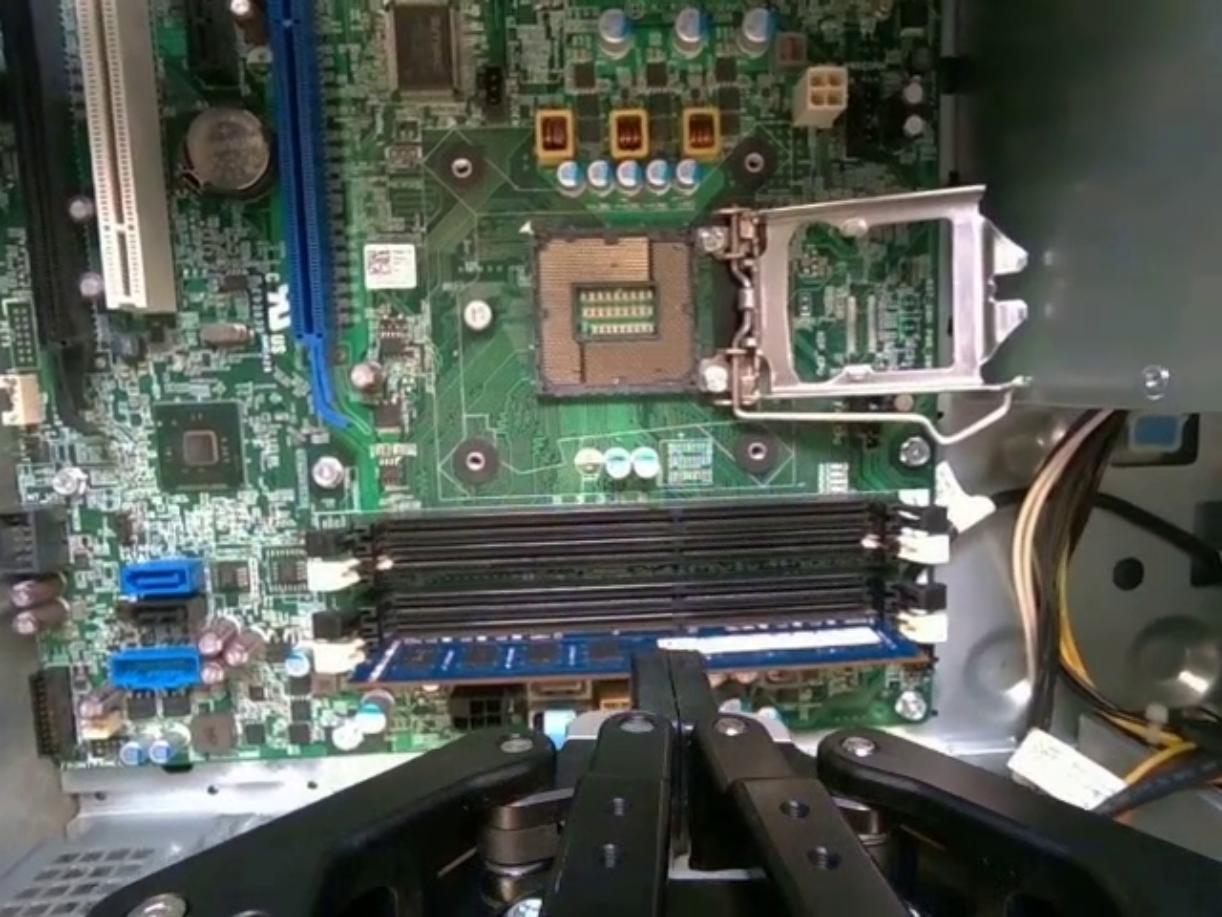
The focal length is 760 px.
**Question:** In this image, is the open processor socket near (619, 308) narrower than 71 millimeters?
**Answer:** yes

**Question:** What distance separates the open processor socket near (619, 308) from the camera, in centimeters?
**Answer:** around 19.5 centimeters

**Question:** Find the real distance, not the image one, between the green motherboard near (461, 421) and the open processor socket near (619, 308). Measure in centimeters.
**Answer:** around 5.1 centimeters

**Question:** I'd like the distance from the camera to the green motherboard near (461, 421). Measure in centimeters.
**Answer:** around 19.8 centimeters

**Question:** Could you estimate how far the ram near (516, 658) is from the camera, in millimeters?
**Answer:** around 182 millimeters

